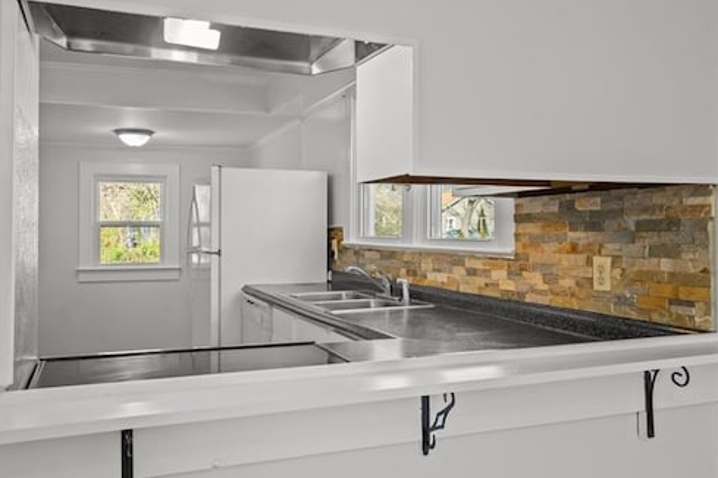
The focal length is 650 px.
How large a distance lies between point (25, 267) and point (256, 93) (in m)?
3.11

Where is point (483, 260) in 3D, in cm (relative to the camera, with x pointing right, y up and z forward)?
(49, -8, 262)

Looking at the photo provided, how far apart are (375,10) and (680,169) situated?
3.05 feet

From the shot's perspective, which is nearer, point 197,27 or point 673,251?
point 197,27

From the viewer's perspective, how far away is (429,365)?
149 centimetres

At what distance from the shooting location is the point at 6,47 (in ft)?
3.75

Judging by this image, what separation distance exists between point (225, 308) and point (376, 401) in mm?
2545

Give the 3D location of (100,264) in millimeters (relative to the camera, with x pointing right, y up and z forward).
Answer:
(-2300, -229, 5727)

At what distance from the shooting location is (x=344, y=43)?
1630 millimetres

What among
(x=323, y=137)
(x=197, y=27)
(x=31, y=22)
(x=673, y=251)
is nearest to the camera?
(x=31, y=22)

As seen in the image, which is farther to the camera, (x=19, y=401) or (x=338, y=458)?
(x=338, y=458)

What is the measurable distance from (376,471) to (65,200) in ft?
16.3

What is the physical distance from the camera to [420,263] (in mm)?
3099

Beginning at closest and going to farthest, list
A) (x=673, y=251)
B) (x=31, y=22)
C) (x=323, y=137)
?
(x=31, y=22)
(x=673, y=251)
(x=323, y=137)

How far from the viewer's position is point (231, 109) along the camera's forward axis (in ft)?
13.6

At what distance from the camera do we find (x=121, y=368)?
1.44 metres

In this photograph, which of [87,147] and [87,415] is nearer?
[87,415]

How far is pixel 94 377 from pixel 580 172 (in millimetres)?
1209

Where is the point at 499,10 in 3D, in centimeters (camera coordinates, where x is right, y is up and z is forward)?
(33, 54, 154)

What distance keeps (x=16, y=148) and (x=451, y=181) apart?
109 centimetres

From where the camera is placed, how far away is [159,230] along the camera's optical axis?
19.4 feet

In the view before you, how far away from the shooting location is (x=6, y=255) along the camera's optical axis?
1.15 meters

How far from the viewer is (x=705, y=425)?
1.88m
